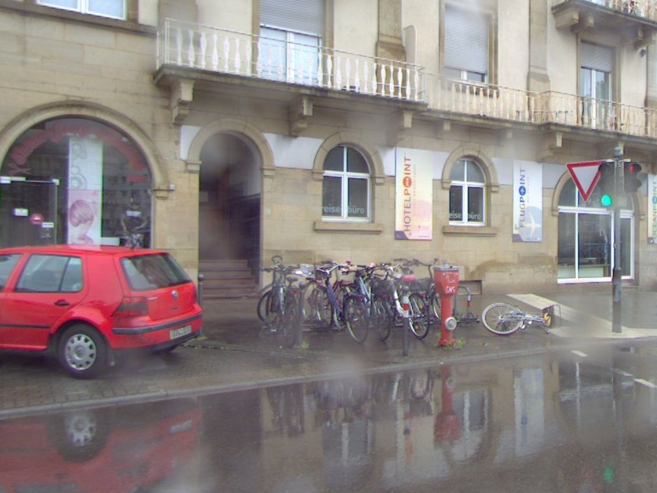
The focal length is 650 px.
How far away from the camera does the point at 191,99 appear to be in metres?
14.0

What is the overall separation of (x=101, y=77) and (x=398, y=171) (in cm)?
687

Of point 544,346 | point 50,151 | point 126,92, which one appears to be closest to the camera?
point 544,346

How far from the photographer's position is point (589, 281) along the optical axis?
1902 centimetres

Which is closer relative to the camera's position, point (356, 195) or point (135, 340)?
point (135, 340)

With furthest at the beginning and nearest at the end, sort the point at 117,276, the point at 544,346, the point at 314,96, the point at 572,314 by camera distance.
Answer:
the point at 314,96, the point at 572,314, the point at 544,346, the point at 117,276

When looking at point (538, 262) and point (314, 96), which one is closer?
point (314, 96)

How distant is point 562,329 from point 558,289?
7280mm

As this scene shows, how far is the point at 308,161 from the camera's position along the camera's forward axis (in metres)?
15.0

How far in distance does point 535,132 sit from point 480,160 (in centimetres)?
204

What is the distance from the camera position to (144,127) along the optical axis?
1354 centimetres

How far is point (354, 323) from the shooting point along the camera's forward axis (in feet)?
32.0

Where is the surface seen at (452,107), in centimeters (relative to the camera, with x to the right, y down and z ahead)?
(330, -354, 1675)

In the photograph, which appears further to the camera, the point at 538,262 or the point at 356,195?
the point at 538,262

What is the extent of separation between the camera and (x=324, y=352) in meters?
9.57

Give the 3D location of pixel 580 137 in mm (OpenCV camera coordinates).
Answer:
(7675, -3192, 18813)

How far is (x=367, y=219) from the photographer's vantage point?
616 inches

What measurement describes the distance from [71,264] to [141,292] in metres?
0.83

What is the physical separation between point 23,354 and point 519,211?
517 inches

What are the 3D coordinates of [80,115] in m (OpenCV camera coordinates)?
(-4.74, -2.45, 13.25)

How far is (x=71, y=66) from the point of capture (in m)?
13.0

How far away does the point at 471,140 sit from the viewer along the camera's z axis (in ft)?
56.0

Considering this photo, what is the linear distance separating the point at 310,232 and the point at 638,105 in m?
12.4
